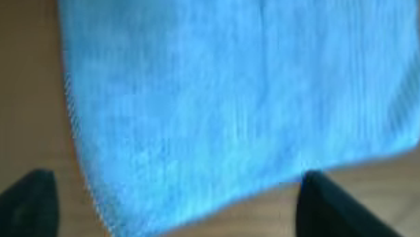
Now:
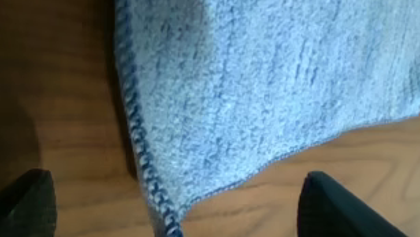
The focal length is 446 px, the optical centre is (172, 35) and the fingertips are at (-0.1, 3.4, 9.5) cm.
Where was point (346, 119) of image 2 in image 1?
[312, 161]
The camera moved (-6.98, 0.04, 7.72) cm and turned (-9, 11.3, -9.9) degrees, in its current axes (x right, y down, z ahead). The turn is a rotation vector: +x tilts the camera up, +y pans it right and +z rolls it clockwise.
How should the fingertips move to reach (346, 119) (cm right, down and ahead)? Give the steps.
In image 1: (312, 161)
Lens distortion: small
Without the rotation = (312, 161) rotated by (9, -11.3, 9.9) degrees = (201, 98)
Shift in x = 201 - 346 = -145 px
Pixels from centre = 201 - 172 = 29 px
Depth = (focal length * move right - pixels from centre * move ahead) / shift = (446 * (-6.98) - 29 * 7.72) / (-145) = (-3113.08 - 223.88) / (-145) = -3336.96 / (-145) = 23.0 cm
Right of the camera = (x - centre x) * depth / focal length = (346 - 172) * 23.0 / 446 = 9.0 cm
Down from the camera = (y - centre y) * depth / focal length = (119 - 35) * 23.0 / 446 = 4.3 cm
Offset = (right, down, depth) - fingertips = (9.0, 4.3, 23.0) - (-0.1, 3.4, 9.5) = (9.1, 0.9, 13.5) cm
Is that point where the fingertips would close? no
